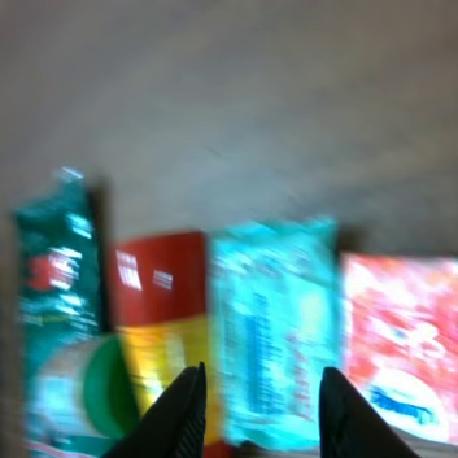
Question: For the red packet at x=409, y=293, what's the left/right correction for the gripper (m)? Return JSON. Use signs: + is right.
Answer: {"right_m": 0.060}

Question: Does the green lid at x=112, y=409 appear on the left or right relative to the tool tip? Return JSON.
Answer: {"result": "left"}

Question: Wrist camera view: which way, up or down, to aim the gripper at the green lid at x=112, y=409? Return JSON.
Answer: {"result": "down"}

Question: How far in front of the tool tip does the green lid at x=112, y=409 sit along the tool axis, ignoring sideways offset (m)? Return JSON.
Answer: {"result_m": 0.104}

